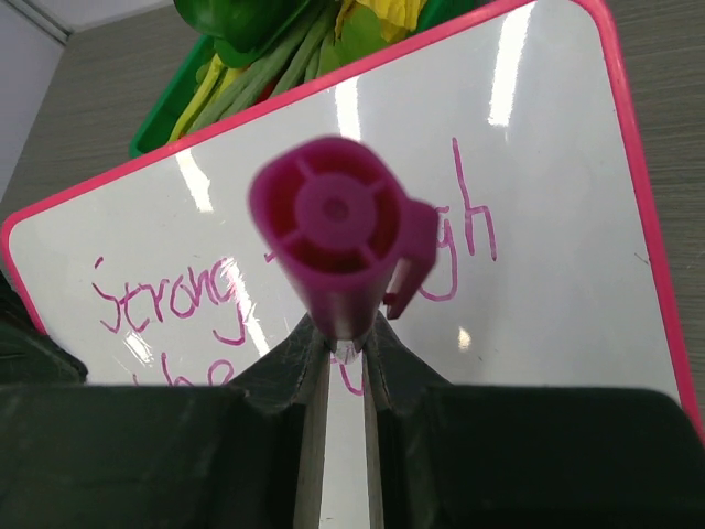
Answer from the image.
Query: depth check: the point at (26, 96) beyond the point at (173, 191)? Write 1 for yes and 0 for no.
Result: 1
Query: Say the depth of the magenta marker seen at (331, 237).
Result: ~0.060 m
Query: As seen in the photo, which lies farther from the camera: the point at (498, 365) or the point at (659, 69)?
Result: the point at (659, 69)
Query: What's the z-distance of the point at (532, 327) from the camera?
Result: ~0.202 m
